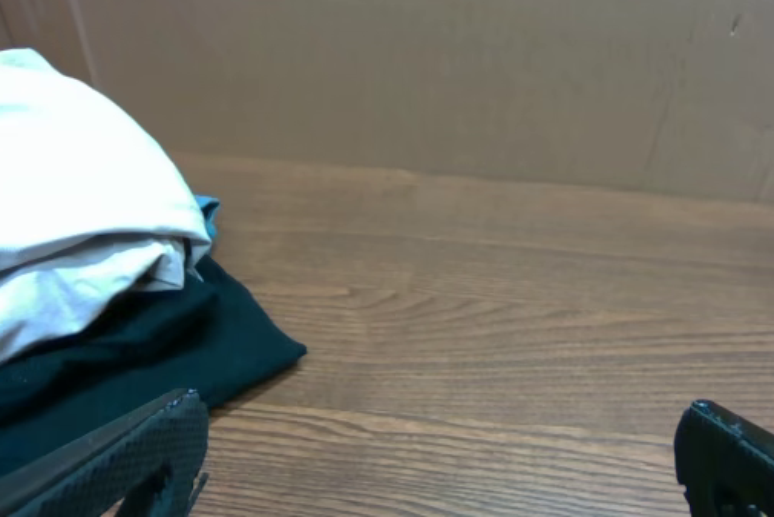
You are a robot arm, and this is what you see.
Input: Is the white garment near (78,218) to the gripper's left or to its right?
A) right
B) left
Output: B) left
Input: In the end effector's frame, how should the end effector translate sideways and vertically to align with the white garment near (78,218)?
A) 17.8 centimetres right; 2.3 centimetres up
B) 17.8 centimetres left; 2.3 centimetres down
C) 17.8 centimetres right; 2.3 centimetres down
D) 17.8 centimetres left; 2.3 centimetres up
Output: B) 17.8 centimetres left; 2.3 centimetres down
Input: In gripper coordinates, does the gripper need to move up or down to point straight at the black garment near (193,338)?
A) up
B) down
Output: B) down
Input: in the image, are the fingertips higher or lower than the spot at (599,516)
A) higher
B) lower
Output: A) higher
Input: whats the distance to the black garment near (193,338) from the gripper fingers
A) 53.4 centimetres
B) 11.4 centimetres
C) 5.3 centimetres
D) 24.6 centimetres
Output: D) 24.6 centimetres
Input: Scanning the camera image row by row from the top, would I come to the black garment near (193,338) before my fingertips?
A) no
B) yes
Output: B) yes
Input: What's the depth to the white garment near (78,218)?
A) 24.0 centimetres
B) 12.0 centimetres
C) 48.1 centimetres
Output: A) 24.0 centimetres
